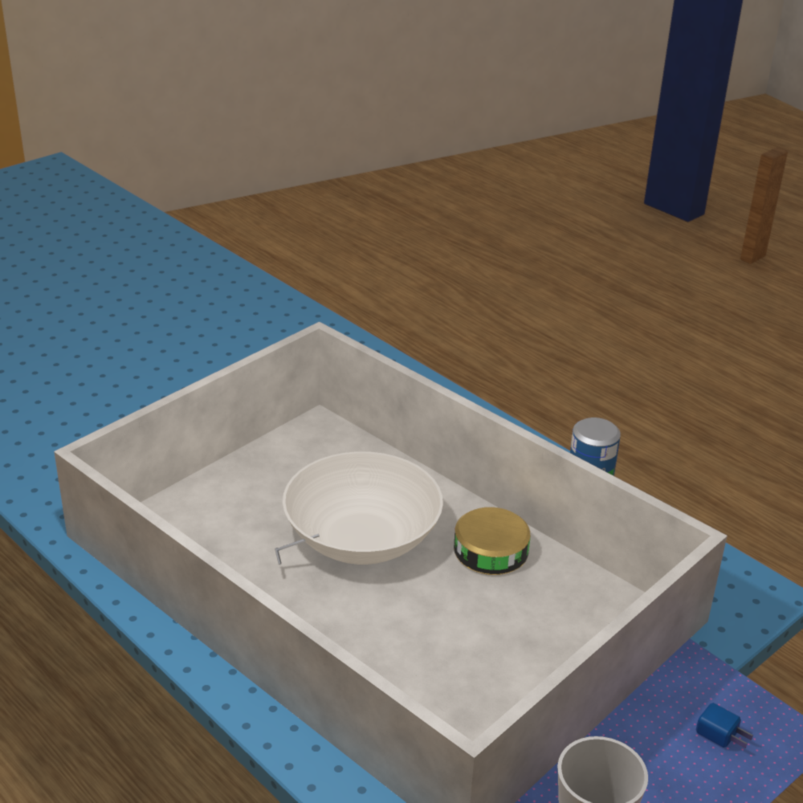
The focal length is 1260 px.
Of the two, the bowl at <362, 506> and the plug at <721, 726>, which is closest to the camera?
the plug
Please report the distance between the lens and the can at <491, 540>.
1.40 m
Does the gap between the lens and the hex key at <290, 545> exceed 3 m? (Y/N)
N
